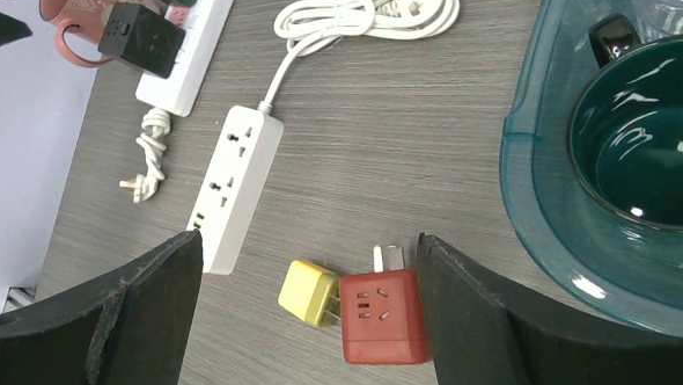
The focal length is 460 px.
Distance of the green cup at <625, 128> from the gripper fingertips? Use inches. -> 8.8 inches
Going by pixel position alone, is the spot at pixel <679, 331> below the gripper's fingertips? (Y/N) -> Y
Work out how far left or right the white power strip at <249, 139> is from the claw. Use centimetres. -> left: 5.8 centimetres
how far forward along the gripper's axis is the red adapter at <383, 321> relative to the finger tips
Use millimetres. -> 36 millimetres
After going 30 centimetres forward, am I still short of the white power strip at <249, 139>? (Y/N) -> N
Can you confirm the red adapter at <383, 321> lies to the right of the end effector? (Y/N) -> Y
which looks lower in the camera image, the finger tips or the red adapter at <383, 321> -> the red adapter at <383, 321>
